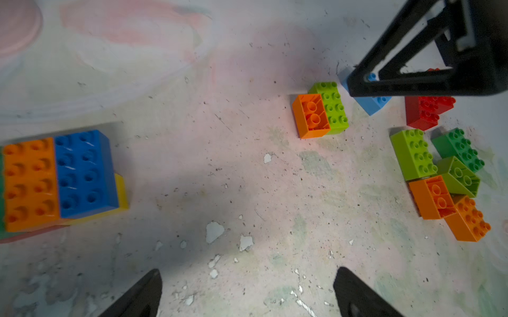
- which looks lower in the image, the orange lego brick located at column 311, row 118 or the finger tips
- The finger tips are lower in the image.
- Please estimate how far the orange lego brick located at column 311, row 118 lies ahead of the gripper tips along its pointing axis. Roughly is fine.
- Still 16 cm.
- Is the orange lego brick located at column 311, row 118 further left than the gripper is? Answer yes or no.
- no
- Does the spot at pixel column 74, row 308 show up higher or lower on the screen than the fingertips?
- The spot at pixel column 74, row 308 is lower in the photo.
